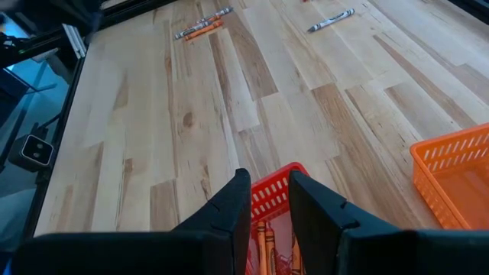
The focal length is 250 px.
**Question:** Would a straight-line move of 7.9 cm from the gripper's fingertips be enough to reach the red basket @ x=270, y=209?
A) No
B) Yes
**Answer:** A

**Question:** up or down in the image to move the gripper away from the orange crayon @ x=262, y=247?
A) up
B) down
**Answer:** A

**Question:** Moving 5 cm along the pointing direction, do the gripper's fingertips undershoot the orange crayon @ x=262, y=247?
A) No
B) Yes
**Answer:** B

